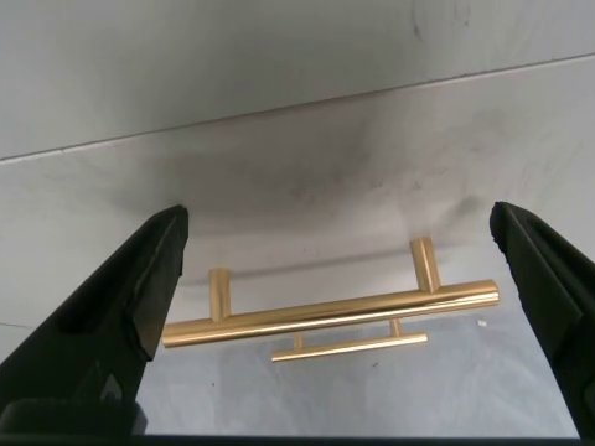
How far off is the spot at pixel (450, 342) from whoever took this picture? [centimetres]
~60.8 cm
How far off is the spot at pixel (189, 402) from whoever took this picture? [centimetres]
~65.6 cm
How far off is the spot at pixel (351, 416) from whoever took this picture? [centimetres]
~59.9 cm
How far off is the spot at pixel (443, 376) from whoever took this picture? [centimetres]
~59.4 cm
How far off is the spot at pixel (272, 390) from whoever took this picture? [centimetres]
~63.4 cm
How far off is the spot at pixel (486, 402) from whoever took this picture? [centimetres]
~57.0 cm
